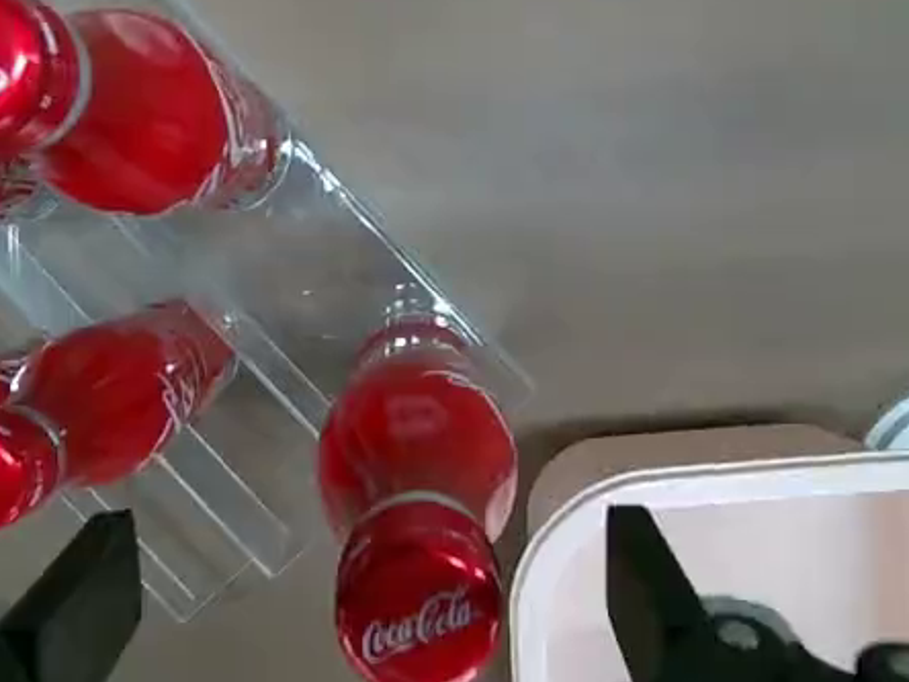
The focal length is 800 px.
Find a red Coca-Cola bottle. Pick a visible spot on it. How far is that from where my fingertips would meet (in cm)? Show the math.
Where the fingertips would meet: pixel (378, 512), depth ≈ 15.6 cm
Red Coca-Cola bottle: pixel (107, 390), depth ≈ 24.5 cm
Ahead = object depth - fingertip depth = 24.5 - 15.6 = 8.9 cm
Right of the fingertips ≈ -8.9 cm
Down from the fingertips ≈ -0.6 cm
Straight-line distance = sqrt(ahead^2 + right^2 + down^2) = sqrt(8.9^2 + (-8.9)^2 + (-0.6)^2) = 12.6 cm
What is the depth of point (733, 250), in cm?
45.7
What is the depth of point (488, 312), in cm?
45.9
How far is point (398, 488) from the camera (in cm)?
16.0
